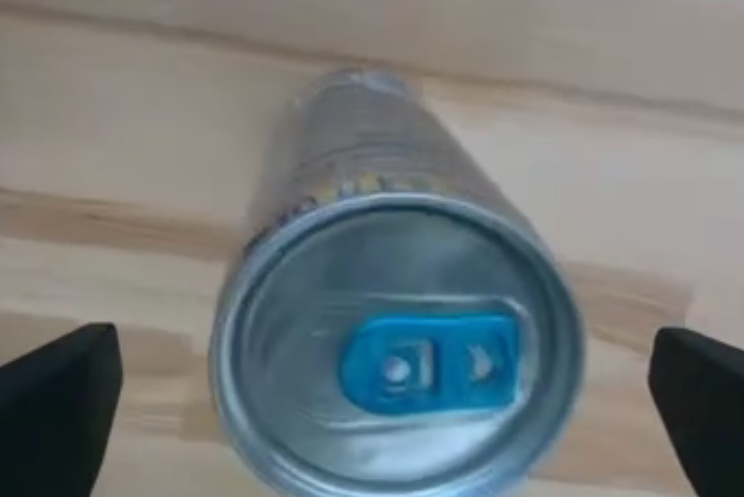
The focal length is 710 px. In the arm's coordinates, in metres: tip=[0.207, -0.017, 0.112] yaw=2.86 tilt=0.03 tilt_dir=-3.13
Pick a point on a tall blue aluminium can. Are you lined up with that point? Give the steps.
Tall blue aluminium can: pixel (397, 357)
Spot straight below the gripper: (389, 357)
Gap right in the picture ≈ 0.000 m
Gap up in the picture ≈ 0.004 m
Picture right, in the arm's axes = (cos(yaw), sin(yaw)) = (cos(2.86), sin(2.86)) = (-0.961, 0.278)
Picture up, in the arm's axes = (-sin(yaw), cos(yaw)) = (-0.278, -0.961)
Move = gap right * picture right + gap up * picture up = 0.000 * (-0.961, 0.278) + 0.004 * (-0.278, -0.961) = (-0.001, -0.004) m
Target = tip + move = (0.207, -0.017) + (-0.001, -0.004) = (0.206, -0.021) m
Distance to move = sqrt((-0.001)^2 + (-0.004)^2) = 0.004 m
Lined up (within 0.02 m)? 0.004 < 0.02, so yes
